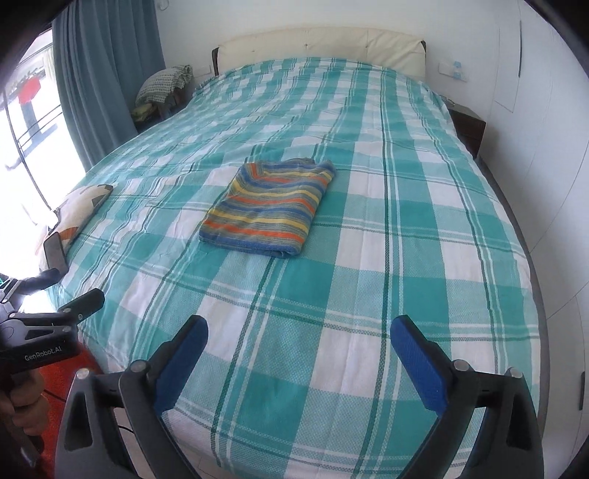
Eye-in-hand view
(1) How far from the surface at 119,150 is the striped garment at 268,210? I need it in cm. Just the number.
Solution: 125.9
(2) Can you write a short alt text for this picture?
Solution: A folded striped piece of clothing lies on a bed with a teal and white checked sheet, seen from above a two-fingered gripper.
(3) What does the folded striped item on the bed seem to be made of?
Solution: Soft knitted or woven fabric
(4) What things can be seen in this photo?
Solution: There is a bed with a checked sheet, a folded striped cloth item, a patterned cushion, a curtain by a window, a pale headboard, white cupboard doors and a black gripper with part of a hand.
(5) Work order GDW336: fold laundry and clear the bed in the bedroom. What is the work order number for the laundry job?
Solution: The work order number is GDW336.
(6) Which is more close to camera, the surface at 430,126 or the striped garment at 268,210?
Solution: striped garment at 268,210
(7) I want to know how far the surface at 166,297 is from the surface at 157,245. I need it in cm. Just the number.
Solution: 14.1
